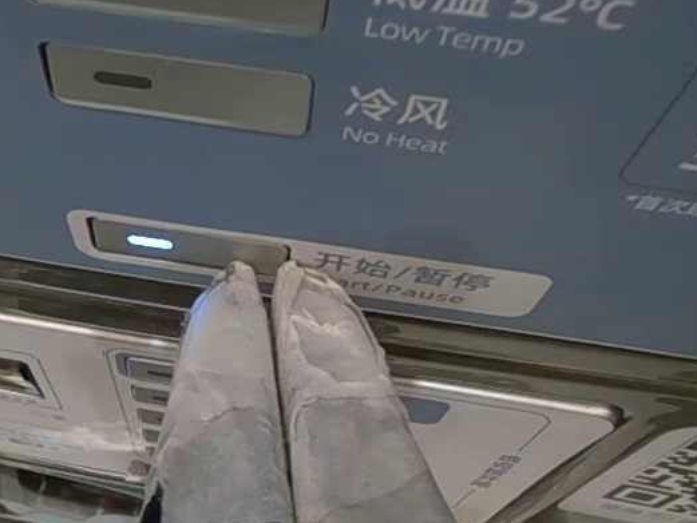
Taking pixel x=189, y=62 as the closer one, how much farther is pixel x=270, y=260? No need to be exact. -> around 0.03 metres
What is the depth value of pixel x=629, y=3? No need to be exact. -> around 0.08 metres
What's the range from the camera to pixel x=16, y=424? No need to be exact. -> around 0.21 metres
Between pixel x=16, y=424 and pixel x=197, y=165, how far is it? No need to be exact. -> around 0.14 metres
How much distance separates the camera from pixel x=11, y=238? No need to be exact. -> around 0.12 metres
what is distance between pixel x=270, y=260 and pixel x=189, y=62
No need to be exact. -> around 0.04 metres
